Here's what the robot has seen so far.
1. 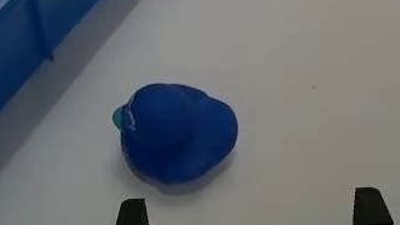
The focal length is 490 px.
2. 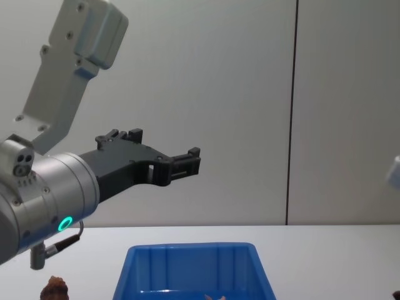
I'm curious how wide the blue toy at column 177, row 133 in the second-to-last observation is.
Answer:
5.1 centimetres
